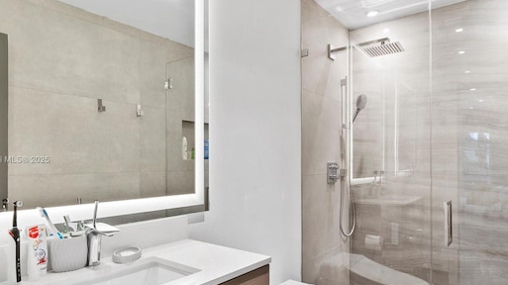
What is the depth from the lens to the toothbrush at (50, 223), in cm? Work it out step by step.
Edge pixels: (39, 207), (60, 238)
Physical size across the view ~ 10.7 cm
Size in the image = sqrt((60 - 39)**2 + (238 - 207)**2) = 37 px
Focal length ~ 350 px
Distance from the camera = focal length * physical size / size in the image = 350 * 10.7 / 37 = 101.2 cm
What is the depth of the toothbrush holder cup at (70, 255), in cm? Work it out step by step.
Edge pixels: (47, 252), (88, 252)
Physical size across the view ~ 11.3 cm
Size in the image = 88 - 47 = 41 px
Distance from the camera = focal length * physical size / size in the image = 350 * 11.3 / 41 = 96.5 cm
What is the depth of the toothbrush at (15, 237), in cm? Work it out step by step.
Edge pixels: (13, 201), (18, 282)
Physical size across the view ~ 20.2 cm
Size in the image = sqrt((18 - 13)**2 + (282 - 201)**2) = 81 px
Distance from the camera = focal length * physical size / size in the image = 350 * 20.2 / 81 = 87.3 cm
